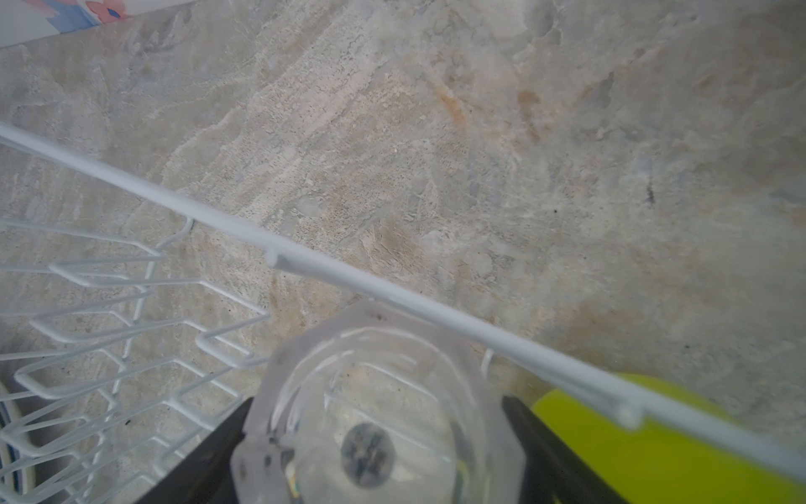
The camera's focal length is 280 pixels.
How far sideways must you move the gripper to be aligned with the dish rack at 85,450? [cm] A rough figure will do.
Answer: 24 cm to the left
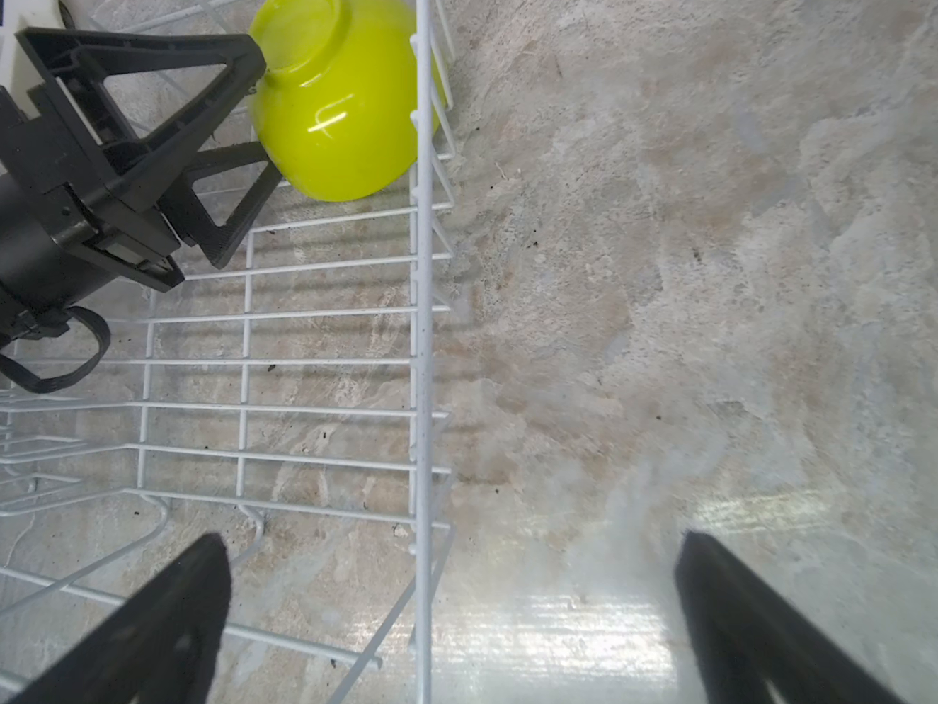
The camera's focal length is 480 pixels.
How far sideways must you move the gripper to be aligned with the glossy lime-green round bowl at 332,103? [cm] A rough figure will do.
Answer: 5 cm to the left
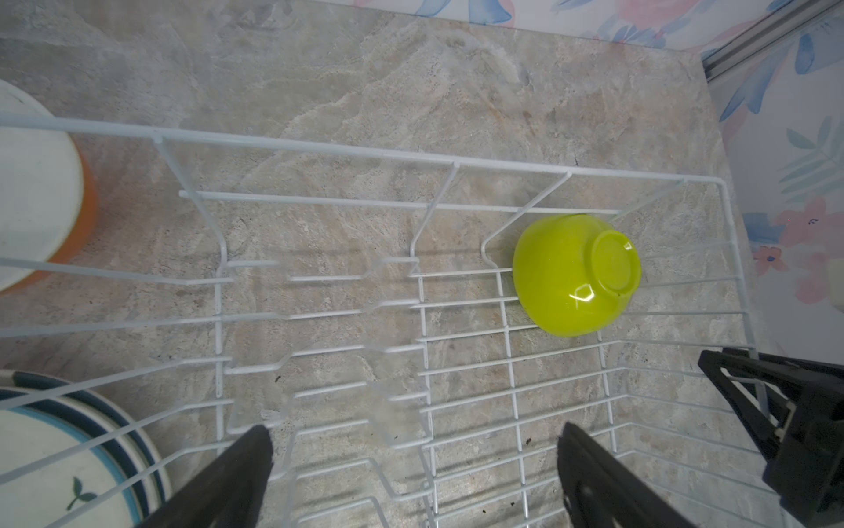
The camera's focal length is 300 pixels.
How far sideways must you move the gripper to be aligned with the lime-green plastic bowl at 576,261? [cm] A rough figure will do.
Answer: 12 cm to the right
